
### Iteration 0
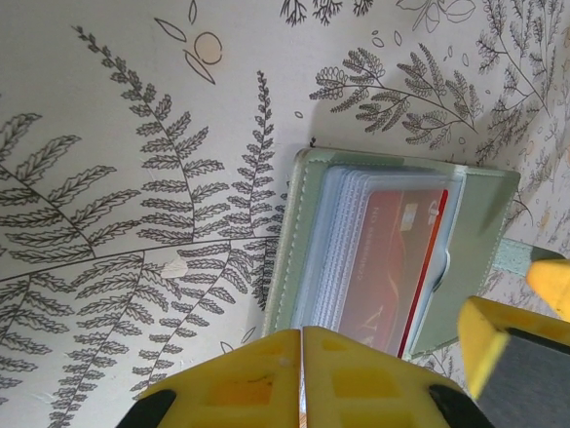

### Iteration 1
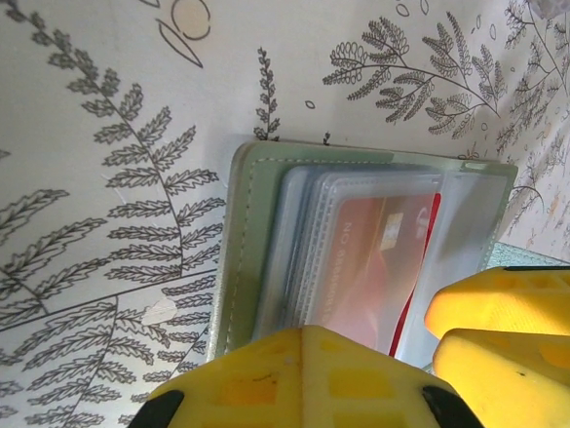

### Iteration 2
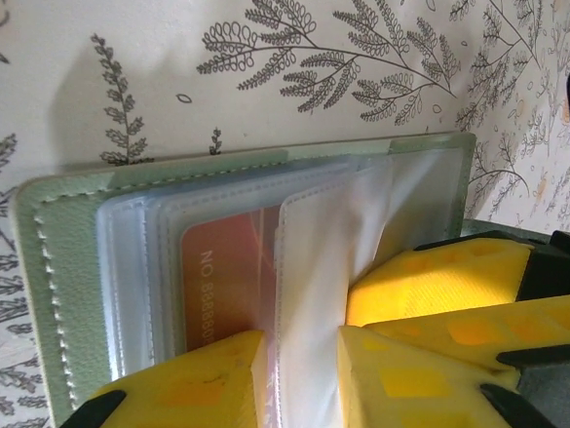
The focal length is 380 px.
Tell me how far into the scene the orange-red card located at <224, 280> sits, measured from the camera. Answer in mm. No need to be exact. 82 millimeters, roughly.
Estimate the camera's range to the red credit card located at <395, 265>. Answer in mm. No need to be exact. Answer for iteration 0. Around 149 millimeters.
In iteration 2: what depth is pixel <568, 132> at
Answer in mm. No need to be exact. Looks like 267 millimeters.
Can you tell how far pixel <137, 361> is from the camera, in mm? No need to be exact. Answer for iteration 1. 82 millimeters, roughly.
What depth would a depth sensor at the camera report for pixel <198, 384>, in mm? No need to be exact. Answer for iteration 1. 67 millimeters, roughly.
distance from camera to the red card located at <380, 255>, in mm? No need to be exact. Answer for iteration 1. 107 millimeters or so.
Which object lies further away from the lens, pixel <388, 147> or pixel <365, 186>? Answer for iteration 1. Probably pixel <388, 147>.
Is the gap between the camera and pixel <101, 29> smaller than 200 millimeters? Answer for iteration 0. Yep
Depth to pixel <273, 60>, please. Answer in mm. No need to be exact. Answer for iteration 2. Its depth is about 88 millimeters.
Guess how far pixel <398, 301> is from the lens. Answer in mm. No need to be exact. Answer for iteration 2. Approximately 127 millimeters.
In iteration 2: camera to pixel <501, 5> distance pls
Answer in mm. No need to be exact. Roughly 151 millimeters.
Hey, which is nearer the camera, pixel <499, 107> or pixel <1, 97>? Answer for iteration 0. I'd say pixel <1, 97>.
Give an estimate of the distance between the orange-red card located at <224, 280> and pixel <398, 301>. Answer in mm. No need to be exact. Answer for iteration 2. Roughly 70 millimeters.
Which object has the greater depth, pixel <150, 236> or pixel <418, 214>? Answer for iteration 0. Pixel <418, 214> is the more distant one.
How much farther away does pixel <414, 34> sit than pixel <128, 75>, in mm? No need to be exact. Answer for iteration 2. Roughly 50 millimeters.
